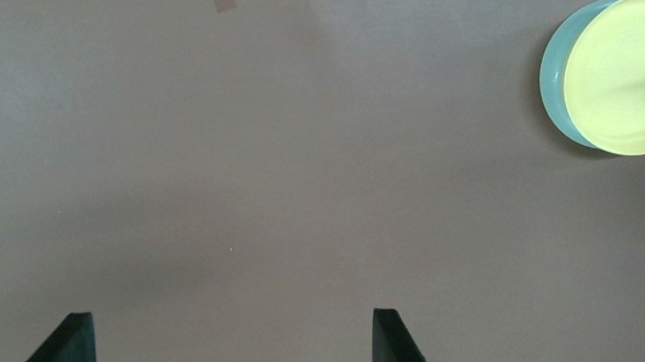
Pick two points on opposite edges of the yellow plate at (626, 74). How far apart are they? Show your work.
Real span ≈ 16.2 cm
Edge pixels: (606, 9), (606, 150)
Span in the image = 150 - 9 = 141 px
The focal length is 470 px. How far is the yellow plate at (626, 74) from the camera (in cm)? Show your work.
Depth = focal length × real span / span in the image = 470 × 16.2 / 141 = 54.0 cm
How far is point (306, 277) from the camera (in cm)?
59.5
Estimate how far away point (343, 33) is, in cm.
55.7
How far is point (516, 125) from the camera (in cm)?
57.1
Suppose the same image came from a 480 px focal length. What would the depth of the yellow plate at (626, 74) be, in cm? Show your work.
Depth = focal length × real span / span in the image = 480 × 16.2 / 141 = 55.1 cm
